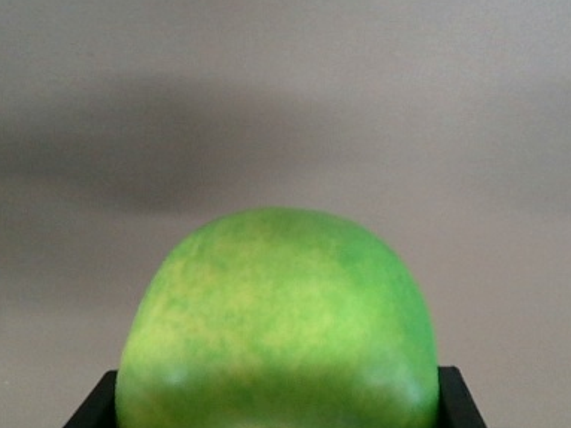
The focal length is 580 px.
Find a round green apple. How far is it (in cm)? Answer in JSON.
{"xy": [276, 388], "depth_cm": 11.7}
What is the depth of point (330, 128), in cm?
31.6
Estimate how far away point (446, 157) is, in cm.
32.2
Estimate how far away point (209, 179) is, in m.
0.332
